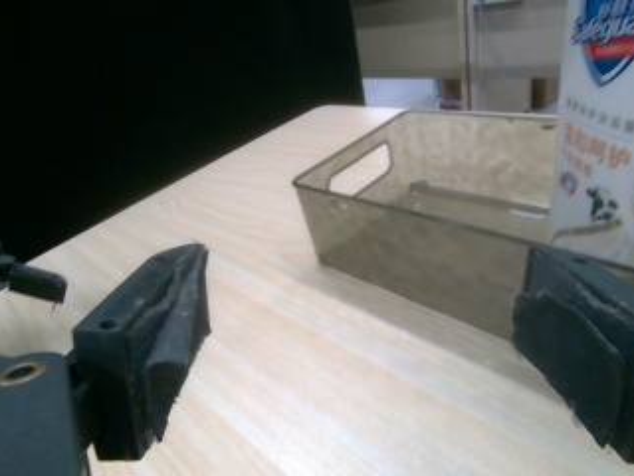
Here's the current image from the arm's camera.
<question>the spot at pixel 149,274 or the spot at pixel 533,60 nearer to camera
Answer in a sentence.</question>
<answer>It looks like the spot at pixel 149,274 is nearer.</answer>
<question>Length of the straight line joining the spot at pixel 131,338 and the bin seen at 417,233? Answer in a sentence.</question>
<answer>I'd say 20.9 cm.</answer>
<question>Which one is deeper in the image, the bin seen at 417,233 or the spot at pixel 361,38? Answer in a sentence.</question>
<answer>The farther one is the spot at pixel 361,38.</answer>
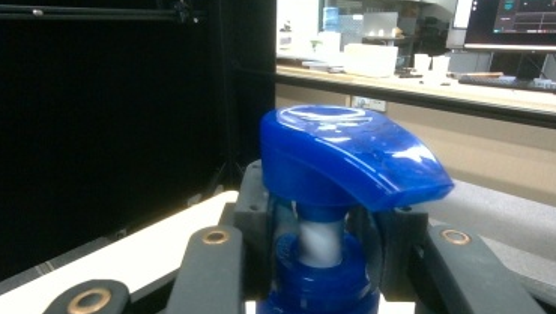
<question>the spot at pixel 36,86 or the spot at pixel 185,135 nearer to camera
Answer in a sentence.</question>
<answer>It looks like the spot at pixel 36,86 is nearer.</answer>
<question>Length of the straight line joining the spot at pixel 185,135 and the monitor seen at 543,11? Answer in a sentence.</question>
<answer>I'd say 165.5 cm.</answer>
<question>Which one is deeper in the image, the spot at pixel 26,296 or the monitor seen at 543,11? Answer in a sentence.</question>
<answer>The farther one is the monitor seen at 543,11.</answer>
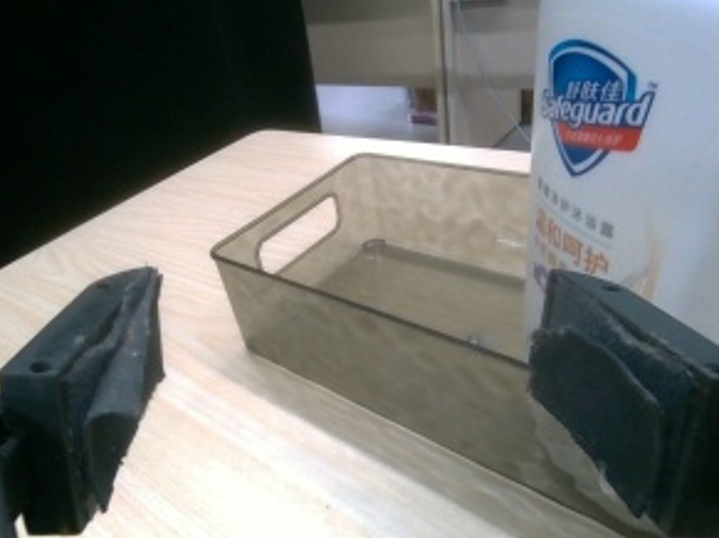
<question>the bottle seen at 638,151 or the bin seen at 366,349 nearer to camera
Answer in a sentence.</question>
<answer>It looks like the bottle is nearer.</answer>
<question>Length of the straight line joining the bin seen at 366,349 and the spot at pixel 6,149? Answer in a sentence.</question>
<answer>I'd say 122.5 cm.</answer>
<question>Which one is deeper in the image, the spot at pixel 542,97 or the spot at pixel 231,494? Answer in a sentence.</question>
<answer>The farther one is the spot at pixel 231,494.</answer>
